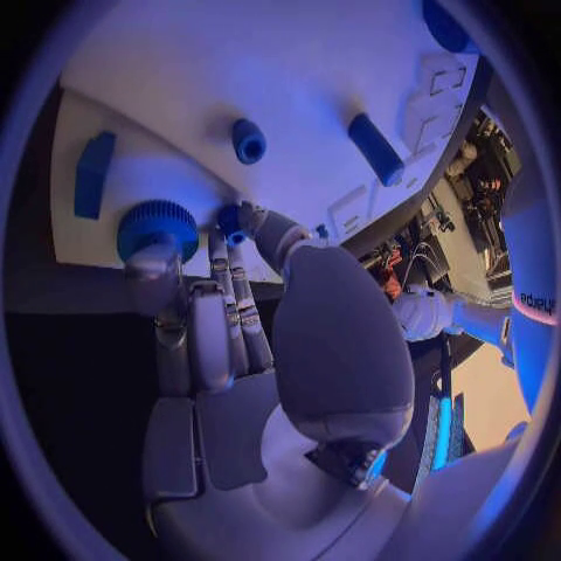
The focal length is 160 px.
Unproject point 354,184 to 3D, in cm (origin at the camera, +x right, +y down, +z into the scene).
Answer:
(8.1, -8.0, 14.0)

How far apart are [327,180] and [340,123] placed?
0.051 metres

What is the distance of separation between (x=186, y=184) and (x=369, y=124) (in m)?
0.113

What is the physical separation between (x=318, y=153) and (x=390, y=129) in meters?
0.075

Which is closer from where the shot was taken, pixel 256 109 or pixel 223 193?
pixel 256 109

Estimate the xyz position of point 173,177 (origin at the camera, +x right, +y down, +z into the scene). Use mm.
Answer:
(-58, -47, 70)

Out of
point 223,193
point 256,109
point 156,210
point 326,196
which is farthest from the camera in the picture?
point 326,196

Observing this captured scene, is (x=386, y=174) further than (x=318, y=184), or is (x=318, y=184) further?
(x=318, y=184)

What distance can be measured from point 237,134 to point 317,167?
7.1 centimetres

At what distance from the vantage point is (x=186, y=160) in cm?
6.7

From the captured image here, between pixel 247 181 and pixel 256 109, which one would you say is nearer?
pixel 256 109

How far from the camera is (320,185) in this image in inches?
4.91

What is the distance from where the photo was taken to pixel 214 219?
11.6cm

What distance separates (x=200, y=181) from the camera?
0.271ft

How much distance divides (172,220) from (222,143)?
0.166 ft

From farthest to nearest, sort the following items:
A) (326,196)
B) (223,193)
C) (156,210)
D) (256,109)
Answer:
(326,196) → (223,193) → (156,210) → (256,109)

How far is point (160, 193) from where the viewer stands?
0.074m

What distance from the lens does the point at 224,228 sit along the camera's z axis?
0.380ft

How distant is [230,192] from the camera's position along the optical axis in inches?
3.97

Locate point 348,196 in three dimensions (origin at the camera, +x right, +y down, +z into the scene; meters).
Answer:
(0.082, -0.076, 0.159)

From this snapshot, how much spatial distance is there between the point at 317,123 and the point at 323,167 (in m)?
0.038

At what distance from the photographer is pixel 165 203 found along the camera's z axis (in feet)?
0.261

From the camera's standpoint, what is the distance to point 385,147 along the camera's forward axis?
0.062m
